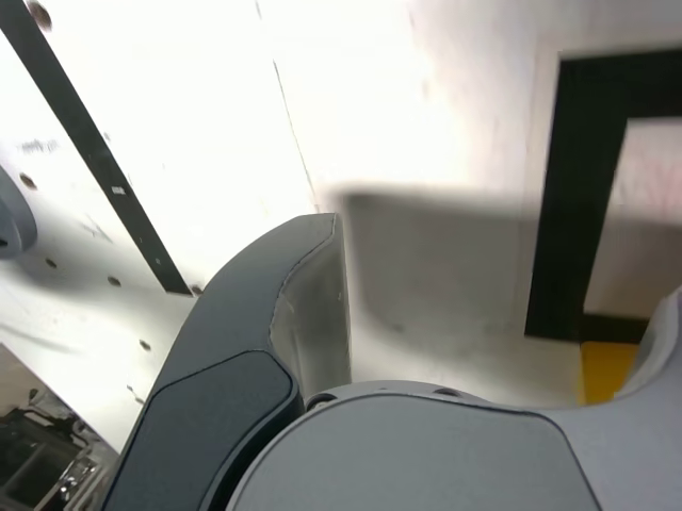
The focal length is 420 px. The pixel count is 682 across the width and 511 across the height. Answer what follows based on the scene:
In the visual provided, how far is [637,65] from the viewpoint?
0.098 meters

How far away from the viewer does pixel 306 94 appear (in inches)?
5.17

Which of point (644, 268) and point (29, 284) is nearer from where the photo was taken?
point (644, 268)

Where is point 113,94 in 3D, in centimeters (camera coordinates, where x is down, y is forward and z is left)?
(-6.2, 15.8, 8.6)

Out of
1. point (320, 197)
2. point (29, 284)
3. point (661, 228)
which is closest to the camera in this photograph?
point (661, 228)

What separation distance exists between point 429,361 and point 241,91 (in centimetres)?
14.3

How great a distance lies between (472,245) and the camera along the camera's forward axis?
14.7cm

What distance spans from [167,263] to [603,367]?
202 mm

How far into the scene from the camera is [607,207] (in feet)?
0.400

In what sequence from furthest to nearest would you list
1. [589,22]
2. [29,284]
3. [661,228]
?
[29,284] > [661,228] > [589,22]

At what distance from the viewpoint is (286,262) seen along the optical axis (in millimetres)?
97

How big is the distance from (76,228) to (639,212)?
256 mm

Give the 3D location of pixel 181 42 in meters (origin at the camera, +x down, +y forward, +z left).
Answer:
(-0.070, 0.134, 0.051)

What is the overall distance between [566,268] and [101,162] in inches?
7.66

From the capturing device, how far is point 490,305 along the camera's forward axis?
6.38 inches

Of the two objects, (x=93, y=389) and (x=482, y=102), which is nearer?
(x=482, y=102)

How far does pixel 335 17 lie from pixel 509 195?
2.90 inches

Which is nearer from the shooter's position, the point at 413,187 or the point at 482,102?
the point at 482,102

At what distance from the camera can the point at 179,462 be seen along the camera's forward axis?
60 mm

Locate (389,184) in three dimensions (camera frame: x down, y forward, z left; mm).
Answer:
(-24, 143, -18)

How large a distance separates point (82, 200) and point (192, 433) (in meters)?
0.189

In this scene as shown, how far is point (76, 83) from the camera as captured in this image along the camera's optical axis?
0.528ft

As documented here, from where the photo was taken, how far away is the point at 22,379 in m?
2.337
